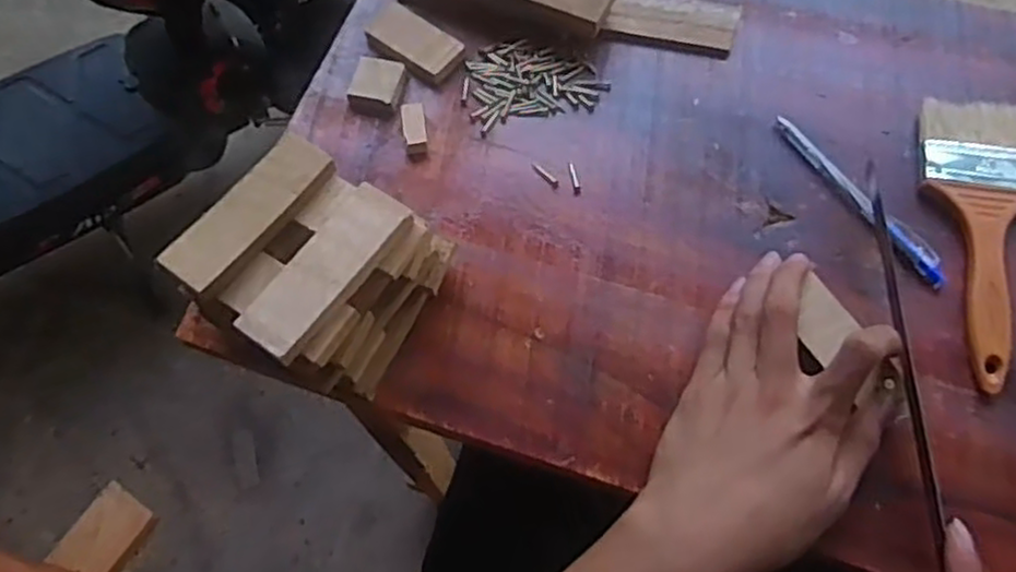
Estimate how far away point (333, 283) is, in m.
0.380
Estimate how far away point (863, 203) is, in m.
0.459
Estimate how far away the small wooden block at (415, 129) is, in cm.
49.7
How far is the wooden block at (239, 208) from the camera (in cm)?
39.3
